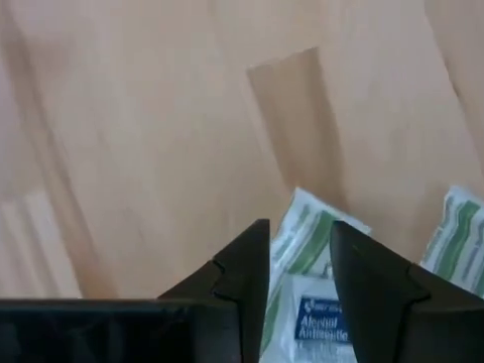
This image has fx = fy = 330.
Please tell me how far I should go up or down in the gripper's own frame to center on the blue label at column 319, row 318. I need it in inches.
down 1.6 inches
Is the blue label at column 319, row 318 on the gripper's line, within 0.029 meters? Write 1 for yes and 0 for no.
0
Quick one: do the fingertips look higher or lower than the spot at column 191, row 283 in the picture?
higher
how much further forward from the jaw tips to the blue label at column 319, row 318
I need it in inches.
0.4 inches
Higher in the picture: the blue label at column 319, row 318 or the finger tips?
the finger tips
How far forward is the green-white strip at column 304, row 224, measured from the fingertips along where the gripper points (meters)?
0.025 meters
